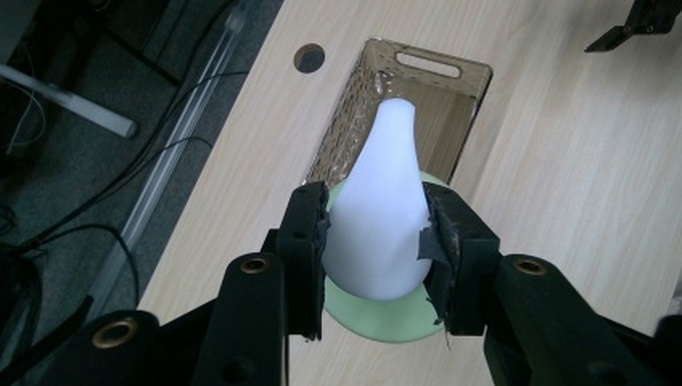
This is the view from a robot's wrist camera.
Prompt: camera to the surface at column 293, row 50 distance pls
Response: 534 mm, roughly.

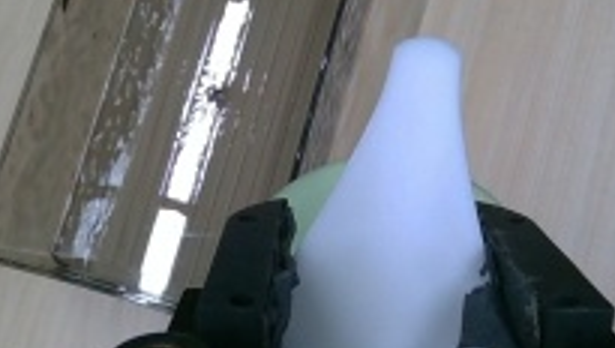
Prompt: camera to the surface at column 586, row 262 distance pls
Response: 362 mm, roughly.

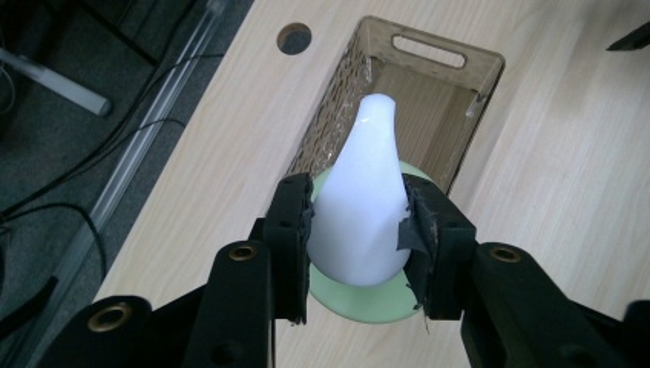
Prompt: camera to the surface at column 123, row 78 distance pls
Response: 1279 mm, roughly.

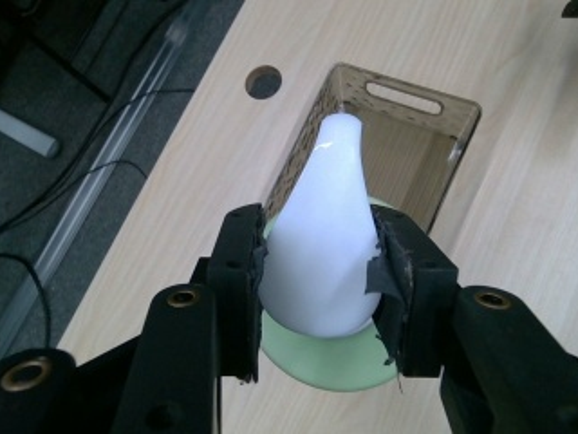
Prompt: camera to the surface at column 53, row 299 distance pls
Response: 1215 mm, roughly.

